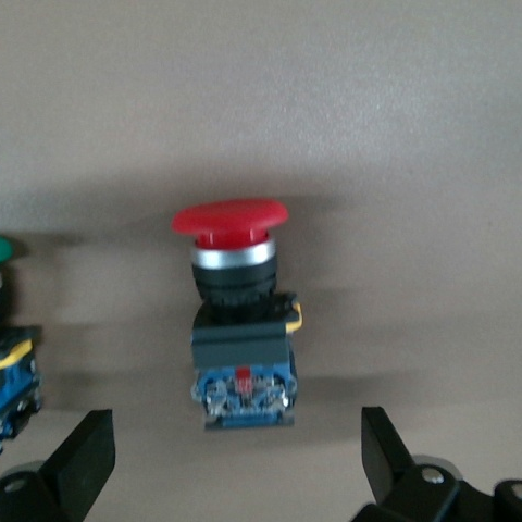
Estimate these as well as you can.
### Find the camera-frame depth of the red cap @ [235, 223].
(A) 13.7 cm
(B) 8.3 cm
A

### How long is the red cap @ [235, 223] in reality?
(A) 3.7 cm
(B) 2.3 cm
A

